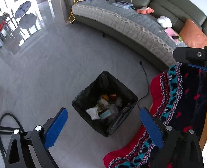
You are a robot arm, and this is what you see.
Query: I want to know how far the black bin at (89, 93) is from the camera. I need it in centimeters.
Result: roughly 61.0 centimeters
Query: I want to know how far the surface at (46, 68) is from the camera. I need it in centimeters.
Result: roughly 88.7 centimeters
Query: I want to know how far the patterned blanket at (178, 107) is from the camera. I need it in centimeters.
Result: roughly 34.3 centimeters
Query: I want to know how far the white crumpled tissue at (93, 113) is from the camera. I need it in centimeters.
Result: roughly 68.5 centimeters
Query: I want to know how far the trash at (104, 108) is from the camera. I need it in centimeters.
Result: roughly 71.1 centimeters
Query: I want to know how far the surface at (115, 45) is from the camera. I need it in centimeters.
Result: roughly 105.5 centimeters
